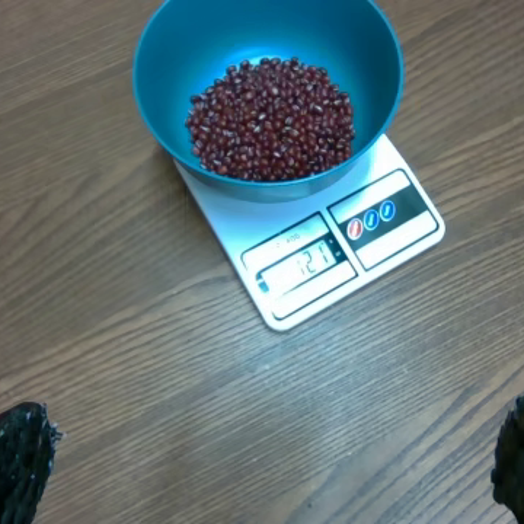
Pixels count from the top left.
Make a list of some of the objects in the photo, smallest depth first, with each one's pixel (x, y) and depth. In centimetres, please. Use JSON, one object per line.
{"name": "blue bowl", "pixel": [185, 45], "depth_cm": 33.4}
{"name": "white digital kitchen scale", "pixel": [296, 259], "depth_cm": 34.3}

